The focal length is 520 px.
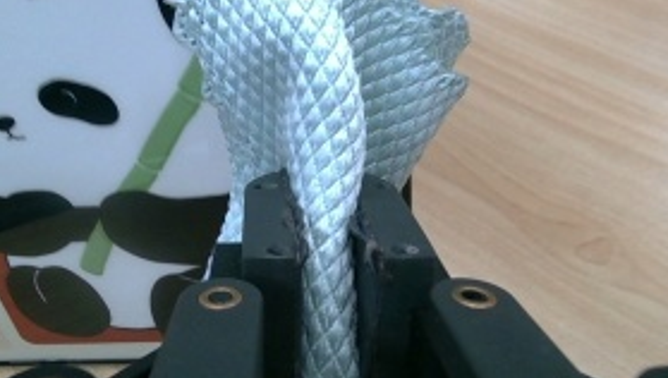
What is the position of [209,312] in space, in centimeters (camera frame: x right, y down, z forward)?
(-1.6, 1.6, 6.7)

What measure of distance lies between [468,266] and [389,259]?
6.31 inches

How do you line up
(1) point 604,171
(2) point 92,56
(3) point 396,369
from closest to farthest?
(3) point 396,369 → (2) point 92,56 → (1) point 604,171

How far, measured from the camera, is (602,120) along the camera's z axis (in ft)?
0.863

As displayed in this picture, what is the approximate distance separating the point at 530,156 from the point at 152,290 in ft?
0.593

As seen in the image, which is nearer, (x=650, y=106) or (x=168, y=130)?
(x=168, y=130)

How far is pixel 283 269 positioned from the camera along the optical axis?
76mm

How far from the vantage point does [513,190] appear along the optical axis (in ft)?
0.808

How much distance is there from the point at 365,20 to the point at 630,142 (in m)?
0.208

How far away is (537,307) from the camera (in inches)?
8.46

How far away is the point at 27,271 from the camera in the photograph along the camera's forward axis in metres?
0.173

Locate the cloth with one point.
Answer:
[324,92]

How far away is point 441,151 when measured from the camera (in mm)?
262

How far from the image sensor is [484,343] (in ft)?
0.214

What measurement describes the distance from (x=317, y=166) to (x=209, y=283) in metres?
0.028

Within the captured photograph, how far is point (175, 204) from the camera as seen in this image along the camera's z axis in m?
0.155

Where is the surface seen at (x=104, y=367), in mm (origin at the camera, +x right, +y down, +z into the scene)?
(-98, 76, 210)

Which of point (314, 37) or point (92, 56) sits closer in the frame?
point (314, 37)
